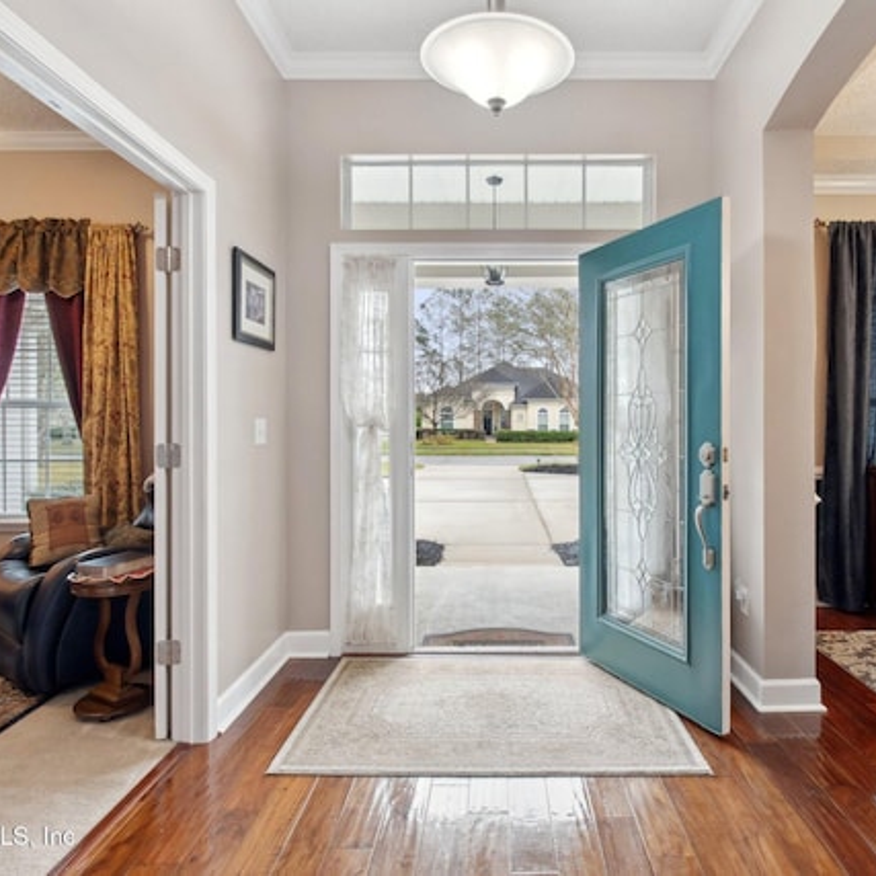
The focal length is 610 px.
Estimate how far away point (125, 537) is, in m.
3.090
